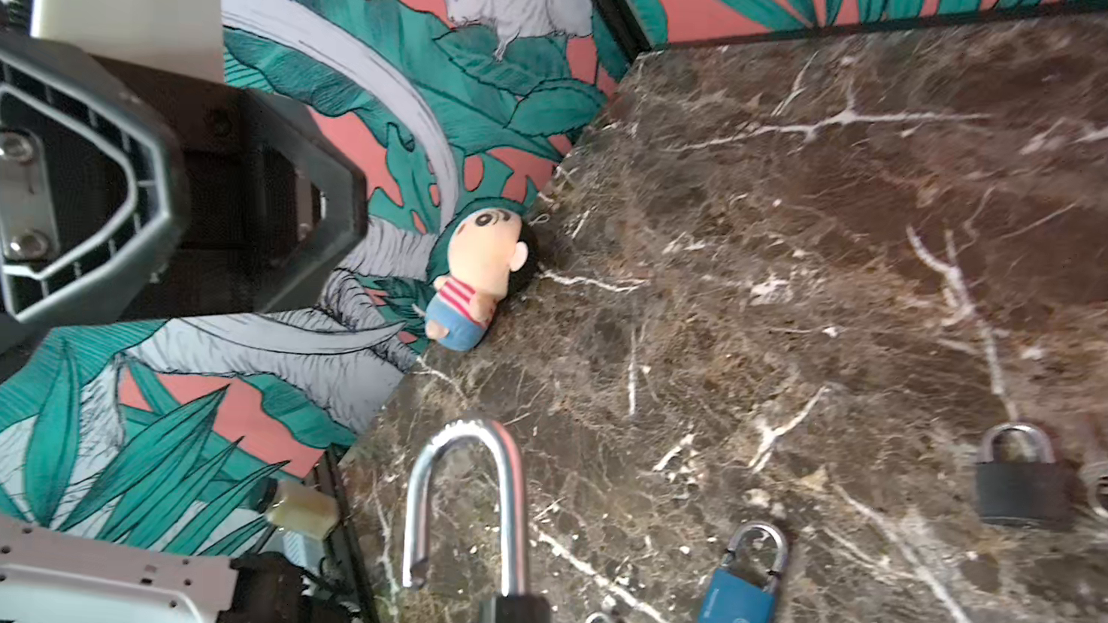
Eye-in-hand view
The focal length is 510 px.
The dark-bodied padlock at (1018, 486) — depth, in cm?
Relative to the camera, the dark-bodied padlock at (1018, 486) sits at a depth of 24.8 cm.

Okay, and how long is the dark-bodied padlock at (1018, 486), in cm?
The estimated length of the dark-bodied padlock at (1018, 486) is 5.3 cm.

